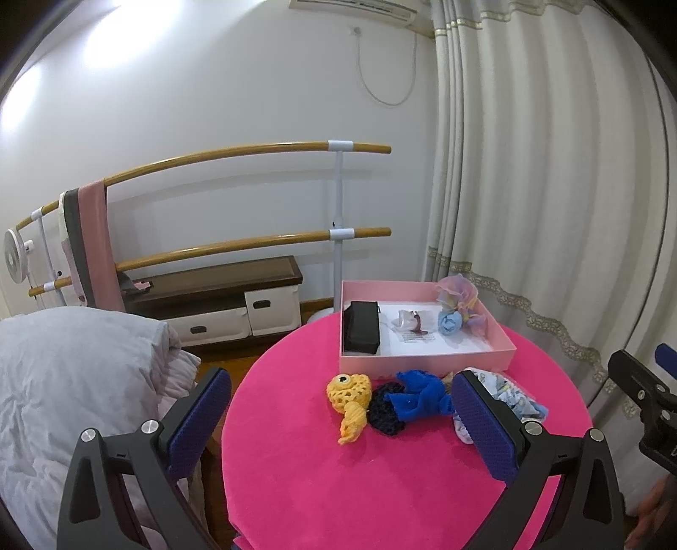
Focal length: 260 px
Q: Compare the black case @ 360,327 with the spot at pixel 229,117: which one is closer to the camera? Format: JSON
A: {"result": "black case @ 360,327"}
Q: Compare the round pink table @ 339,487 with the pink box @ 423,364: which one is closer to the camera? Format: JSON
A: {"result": "round pink table"}
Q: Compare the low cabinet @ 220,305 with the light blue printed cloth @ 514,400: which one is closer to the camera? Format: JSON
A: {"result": "light blue printed cloth"}
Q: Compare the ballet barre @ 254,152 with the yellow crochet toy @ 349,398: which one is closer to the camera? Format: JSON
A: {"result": "yellow crochet toy"}
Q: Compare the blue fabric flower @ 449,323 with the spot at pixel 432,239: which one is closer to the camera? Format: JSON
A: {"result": "blue fabric flower @ 449,323"}
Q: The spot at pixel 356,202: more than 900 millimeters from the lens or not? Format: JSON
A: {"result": true}
